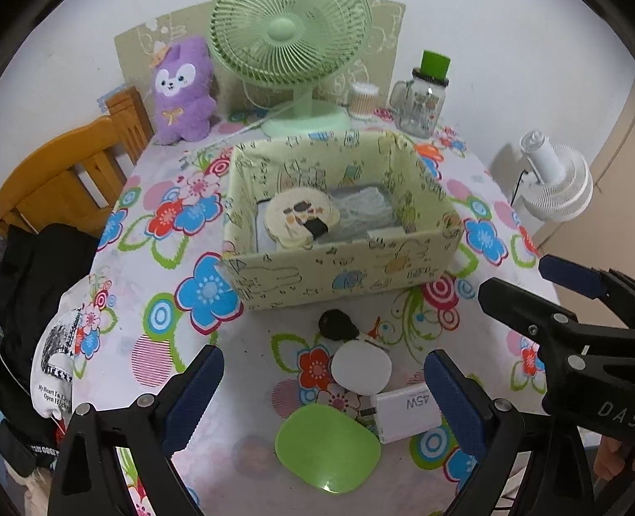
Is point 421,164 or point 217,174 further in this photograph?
point 217,174

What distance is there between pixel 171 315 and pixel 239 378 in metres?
0.105

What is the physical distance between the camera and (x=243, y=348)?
228 millimetres

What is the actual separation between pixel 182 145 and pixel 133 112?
163mm

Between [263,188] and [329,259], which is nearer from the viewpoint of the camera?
[329,259]

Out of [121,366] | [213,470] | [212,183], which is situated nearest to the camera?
[213,470]

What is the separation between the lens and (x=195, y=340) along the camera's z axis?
229mm

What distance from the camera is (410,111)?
41.2cm

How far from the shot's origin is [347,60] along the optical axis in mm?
273

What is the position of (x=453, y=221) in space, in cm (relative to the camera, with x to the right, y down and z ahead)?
(11.9, -3.4, 19.9)

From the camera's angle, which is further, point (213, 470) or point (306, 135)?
point (306, 135)

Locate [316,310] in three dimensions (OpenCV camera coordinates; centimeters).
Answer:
(-0.1, 5.3, 25.2)

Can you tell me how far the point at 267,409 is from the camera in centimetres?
19.8

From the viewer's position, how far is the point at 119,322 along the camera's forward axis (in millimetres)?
231

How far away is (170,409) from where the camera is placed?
61 mm

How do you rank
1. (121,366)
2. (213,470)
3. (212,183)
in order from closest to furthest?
(213,470) < (121,366) < (212,183)

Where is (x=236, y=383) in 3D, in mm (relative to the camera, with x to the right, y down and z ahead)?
(-77, 117, 209)

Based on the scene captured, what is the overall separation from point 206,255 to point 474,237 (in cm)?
35.9

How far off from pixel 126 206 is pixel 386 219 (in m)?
0.406

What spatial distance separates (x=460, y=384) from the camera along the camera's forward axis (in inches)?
2.94

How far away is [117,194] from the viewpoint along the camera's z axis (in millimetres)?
545

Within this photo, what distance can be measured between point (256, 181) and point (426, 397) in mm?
289

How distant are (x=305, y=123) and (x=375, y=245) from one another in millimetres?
341
